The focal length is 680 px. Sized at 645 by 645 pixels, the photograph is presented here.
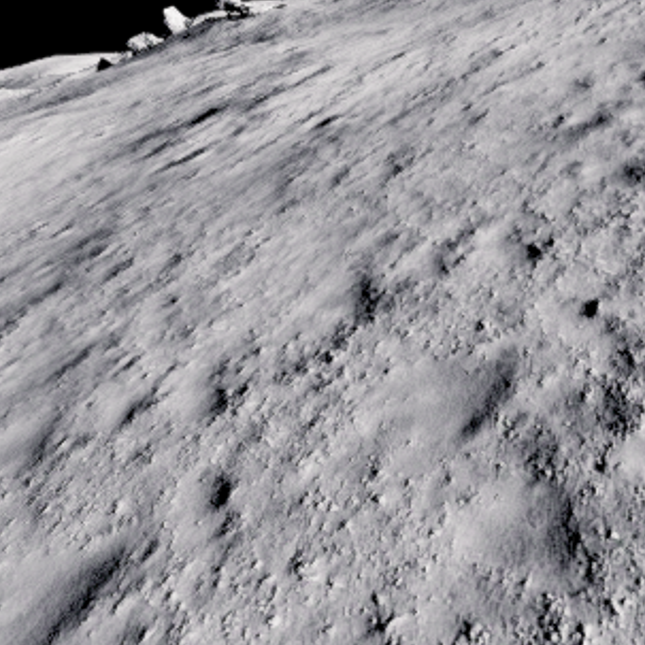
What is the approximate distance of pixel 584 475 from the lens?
5.56 metres

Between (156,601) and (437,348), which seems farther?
(437,348)

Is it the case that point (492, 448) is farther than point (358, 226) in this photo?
No

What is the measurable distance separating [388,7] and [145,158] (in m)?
22.4

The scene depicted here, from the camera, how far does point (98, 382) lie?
29.3 ft

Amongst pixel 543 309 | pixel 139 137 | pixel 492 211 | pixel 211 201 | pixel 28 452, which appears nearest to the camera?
pixel 543 309

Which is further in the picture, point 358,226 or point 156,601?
point 358,226

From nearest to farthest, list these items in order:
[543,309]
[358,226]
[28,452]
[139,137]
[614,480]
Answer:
[614,480] → [543,309] → [28,452] → [358,226] → [139,137]

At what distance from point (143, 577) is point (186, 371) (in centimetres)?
280

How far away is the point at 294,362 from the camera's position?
797 cm

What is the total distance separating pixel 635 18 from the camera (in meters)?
15.1

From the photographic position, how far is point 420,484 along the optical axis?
6020mm

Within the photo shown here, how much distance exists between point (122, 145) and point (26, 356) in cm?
988

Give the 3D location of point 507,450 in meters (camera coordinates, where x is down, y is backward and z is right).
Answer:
(1.05, -6.00, 1.60)

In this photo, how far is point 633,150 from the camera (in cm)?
960

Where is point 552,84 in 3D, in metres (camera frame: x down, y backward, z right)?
(-4.82, -12.96, 4.64)

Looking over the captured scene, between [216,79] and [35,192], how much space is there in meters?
9.49

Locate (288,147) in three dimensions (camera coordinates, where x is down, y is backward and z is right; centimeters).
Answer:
(-387, -1451, -73)

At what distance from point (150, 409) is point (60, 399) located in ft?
4.93

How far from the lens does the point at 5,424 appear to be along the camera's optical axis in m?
8.79

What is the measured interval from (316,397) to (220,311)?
265 cm

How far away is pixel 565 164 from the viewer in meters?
9.88

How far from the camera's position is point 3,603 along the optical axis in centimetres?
641
